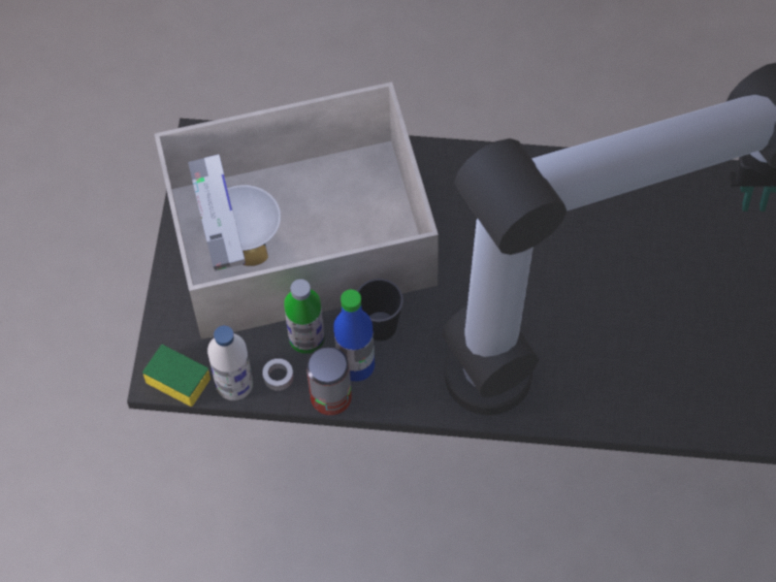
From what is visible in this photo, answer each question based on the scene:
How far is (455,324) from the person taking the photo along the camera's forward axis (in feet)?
9.388

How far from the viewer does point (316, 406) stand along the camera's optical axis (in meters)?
2.939

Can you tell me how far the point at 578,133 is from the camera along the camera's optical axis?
4002 millimetres

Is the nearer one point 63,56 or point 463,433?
point 463,433

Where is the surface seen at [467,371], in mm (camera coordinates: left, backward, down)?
(-123, -2862, 124)

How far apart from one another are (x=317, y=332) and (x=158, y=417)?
84.8 cm

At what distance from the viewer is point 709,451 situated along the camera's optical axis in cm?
291.0

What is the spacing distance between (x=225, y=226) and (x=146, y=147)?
1.088 m

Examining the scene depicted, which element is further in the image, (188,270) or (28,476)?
(28,476)

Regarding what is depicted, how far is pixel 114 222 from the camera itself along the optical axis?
3.922 metres

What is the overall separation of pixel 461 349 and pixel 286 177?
507mm

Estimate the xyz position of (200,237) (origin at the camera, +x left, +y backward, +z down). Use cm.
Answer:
(31.6, -310.9, -9.1)

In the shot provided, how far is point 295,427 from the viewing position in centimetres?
368.9

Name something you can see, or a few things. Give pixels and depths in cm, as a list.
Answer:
- cup (381, 307): 302.1 cm
- sponge (177, 374): 294.6 cm

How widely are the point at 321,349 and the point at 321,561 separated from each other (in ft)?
2.651

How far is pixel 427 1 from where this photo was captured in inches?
164.48

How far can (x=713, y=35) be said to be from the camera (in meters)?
4.117
